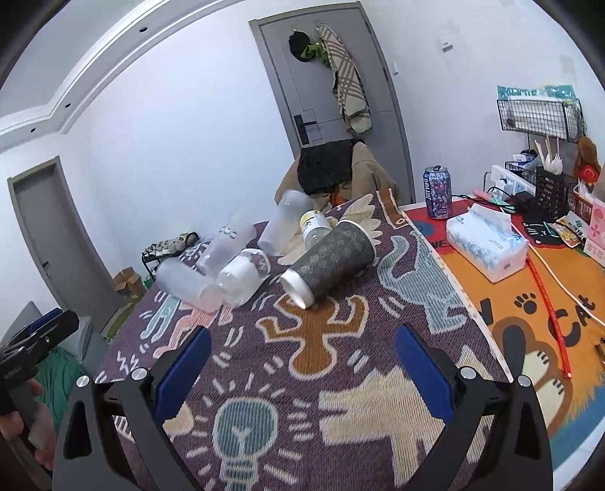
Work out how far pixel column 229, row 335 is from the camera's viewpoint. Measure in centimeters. 33.5 centimeters
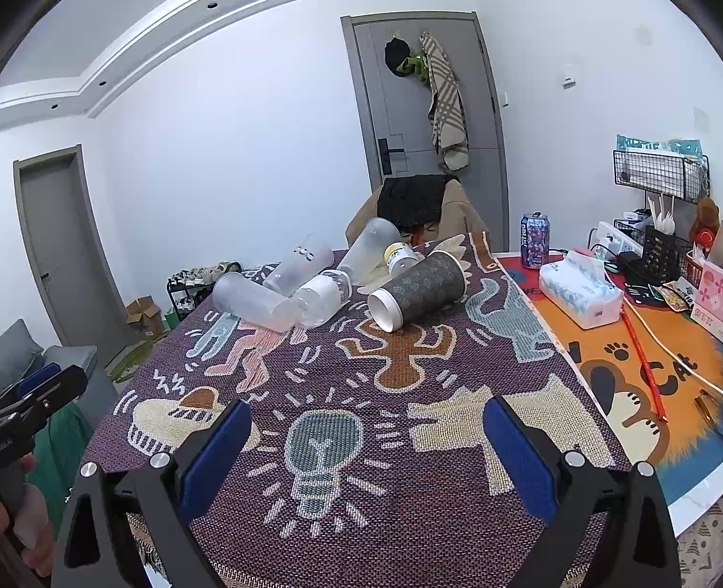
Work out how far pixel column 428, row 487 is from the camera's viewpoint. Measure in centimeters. 19.5 centimeters
